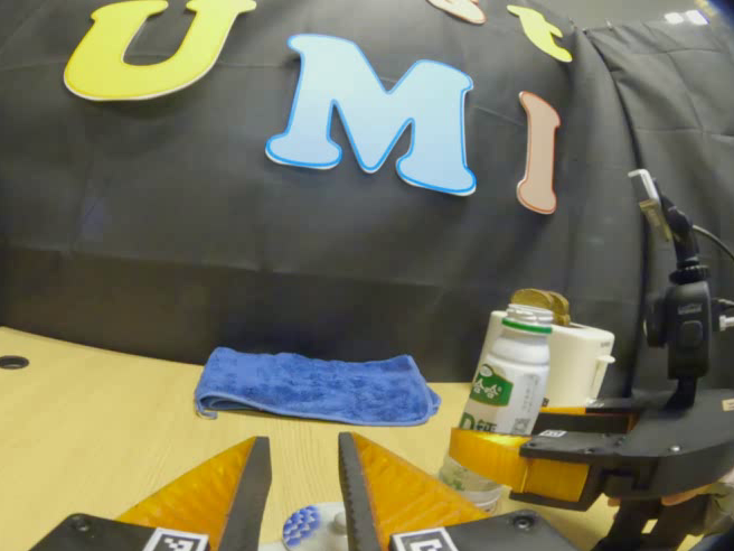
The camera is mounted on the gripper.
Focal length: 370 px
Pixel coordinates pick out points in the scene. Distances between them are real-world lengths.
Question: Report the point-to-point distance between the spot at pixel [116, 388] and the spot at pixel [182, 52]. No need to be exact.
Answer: 638 mm.

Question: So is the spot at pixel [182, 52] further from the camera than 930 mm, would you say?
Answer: Nope.

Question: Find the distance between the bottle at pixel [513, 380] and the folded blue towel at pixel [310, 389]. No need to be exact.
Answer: 316 mm.

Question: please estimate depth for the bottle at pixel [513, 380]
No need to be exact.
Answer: 221 mm.

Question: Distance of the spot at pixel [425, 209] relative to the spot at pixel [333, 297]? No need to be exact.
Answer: 237 mm.

